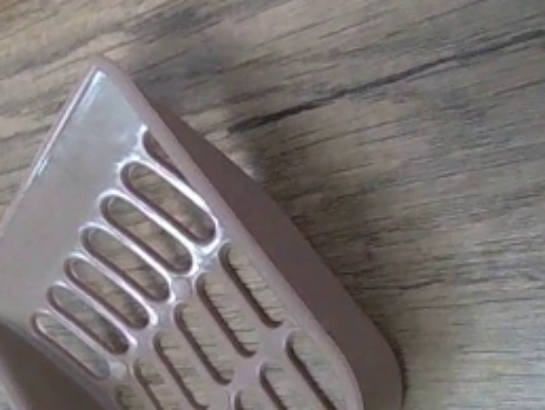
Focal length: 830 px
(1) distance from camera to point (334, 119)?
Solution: That's 16.5 centimeters.
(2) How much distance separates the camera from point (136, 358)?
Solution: The camera is 20.4 centimeters from point (136, 358).
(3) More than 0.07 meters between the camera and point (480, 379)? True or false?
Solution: true
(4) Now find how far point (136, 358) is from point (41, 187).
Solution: It's about 4.8 centimeters.
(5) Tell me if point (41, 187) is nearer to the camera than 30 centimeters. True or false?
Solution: true
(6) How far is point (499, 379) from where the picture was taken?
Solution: Somewhere near 14.7 centimeters.
